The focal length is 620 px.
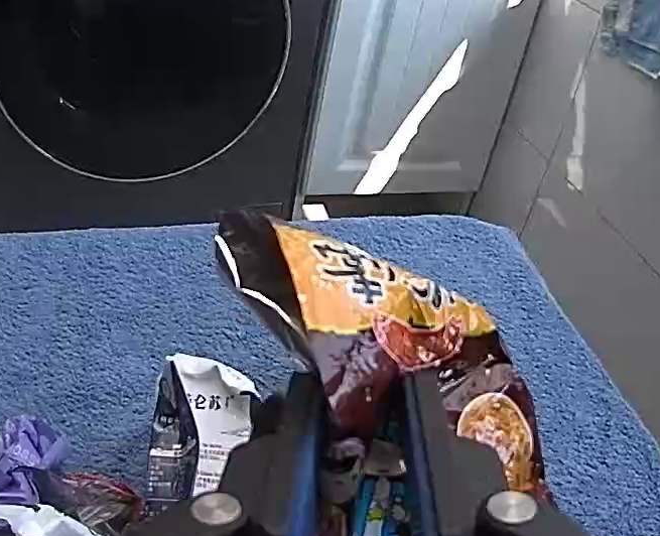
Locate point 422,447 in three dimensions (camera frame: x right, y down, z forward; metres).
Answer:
(0.014, 0.028, 0.094)

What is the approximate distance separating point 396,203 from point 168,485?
1.18m

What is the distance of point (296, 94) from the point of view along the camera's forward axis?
3.283 feet

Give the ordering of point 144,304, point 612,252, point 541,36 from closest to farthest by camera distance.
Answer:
1. point 144,304
2. point 612,252
3. point 541,36

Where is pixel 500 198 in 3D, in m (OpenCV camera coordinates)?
(0.355, -0.142, 1.256)

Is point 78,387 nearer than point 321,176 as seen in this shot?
Yes

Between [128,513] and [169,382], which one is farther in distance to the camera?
[169,382]

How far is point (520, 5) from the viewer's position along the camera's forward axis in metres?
1.04

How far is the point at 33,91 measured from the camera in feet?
2.78

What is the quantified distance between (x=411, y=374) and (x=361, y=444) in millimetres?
17

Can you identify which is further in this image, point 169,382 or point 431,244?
point 431,244

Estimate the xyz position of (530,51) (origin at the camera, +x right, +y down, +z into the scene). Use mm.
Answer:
(388, -418, 1108)

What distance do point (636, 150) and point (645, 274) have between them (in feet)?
0.65

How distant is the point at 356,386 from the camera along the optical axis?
116mm

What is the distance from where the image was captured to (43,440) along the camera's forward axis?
0.30 m

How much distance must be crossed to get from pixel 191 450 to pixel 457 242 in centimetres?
32.7

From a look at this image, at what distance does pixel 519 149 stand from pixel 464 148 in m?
0.12

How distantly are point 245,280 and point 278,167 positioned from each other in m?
0.97

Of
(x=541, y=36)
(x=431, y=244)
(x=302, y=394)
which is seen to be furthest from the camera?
(x=541, y=36)

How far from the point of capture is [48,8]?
77.4cm

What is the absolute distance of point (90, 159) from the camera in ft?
3.12

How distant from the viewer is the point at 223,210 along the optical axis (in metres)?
1.10

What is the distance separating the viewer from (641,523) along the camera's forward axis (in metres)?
0.33
